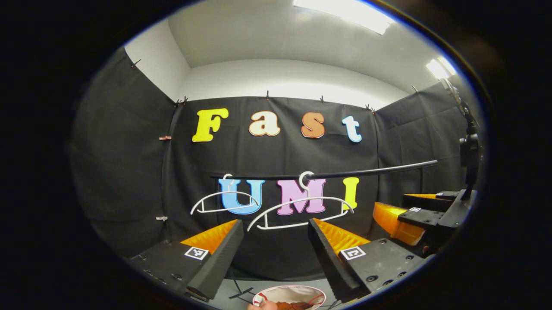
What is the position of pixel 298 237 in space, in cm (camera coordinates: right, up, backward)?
(16.1, -64.4, -83.5)

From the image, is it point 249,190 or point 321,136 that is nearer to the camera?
point 249,190

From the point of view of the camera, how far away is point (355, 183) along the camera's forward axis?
98.0 centimetres

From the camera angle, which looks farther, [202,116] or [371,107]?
[371,107]

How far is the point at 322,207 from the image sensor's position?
88.8 cm

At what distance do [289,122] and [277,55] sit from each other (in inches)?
65.69

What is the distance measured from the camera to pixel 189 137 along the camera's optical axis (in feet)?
3.068

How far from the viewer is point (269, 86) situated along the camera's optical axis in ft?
5.092

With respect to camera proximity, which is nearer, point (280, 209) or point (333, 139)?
point (280, 209)

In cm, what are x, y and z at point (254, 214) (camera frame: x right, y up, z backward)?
(-14.4, -42.9, -85.5)

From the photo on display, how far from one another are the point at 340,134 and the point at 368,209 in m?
0.807

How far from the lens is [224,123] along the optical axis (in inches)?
39.17

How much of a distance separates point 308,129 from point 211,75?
1.791 m

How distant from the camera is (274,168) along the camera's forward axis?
0.972 m

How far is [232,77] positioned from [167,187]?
5.759 feet

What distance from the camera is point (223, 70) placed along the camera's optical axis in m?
1.581

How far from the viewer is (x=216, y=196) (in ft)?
2.838
